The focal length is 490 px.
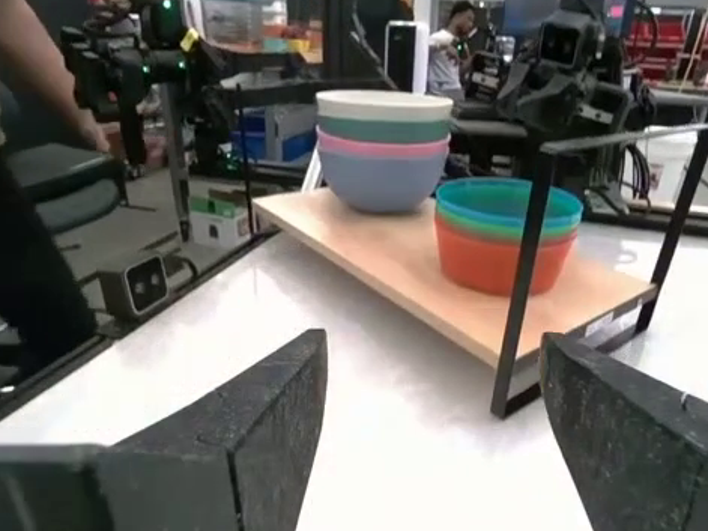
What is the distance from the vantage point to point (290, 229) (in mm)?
531

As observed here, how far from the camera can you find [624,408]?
0.227ft

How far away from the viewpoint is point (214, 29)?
8.961 ft

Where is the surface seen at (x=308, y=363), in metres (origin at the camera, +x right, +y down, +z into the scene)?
(-0.008, 0.018, 0.088)

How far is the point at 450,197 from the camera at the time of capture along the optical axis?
1.418ft

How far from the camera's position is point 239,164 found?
2.918 ft

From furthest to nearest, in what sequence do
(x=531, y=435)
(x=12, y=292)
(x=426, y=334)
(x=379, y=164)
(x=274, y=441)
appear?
(x=12, y=292) → (x=379, y=164) → (x=426, y=334) → (x=531, y=435) → (x=274, y=441)

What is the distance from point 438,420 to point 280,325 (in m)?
0.175

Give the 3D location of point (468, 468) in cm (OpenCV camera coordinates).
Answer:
(7.1, 12.5, 29.1)

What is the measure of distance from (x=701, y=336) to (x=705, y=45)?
5.368 metres

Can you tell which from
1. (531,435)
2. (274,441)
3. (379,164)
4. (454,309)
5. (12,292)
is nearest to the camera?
(274,441)

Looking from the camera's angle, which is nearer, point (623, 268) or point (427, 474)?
point (427, 474)

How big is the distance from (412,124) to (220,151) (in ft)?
1.661

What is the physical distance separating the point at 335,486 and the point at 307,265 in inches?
11.85

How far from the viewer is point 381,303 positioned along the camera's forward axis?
0.476 m

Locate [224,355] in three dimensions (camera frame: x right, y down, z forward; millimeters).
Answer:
(-104, 73, 400)

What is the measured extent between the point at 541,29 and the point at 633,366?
371mm

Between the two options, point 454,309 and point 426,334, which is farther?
point 426,334

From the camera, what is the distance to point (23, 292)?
86.7 cm

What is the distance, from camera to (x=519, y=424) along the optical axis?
1.063 ft

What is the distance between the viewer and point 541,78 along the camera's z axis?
1.764ft

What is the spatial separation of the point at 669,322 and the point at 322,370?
463 mm

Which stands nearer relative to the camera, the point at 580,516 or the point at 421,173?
the point at 580,516
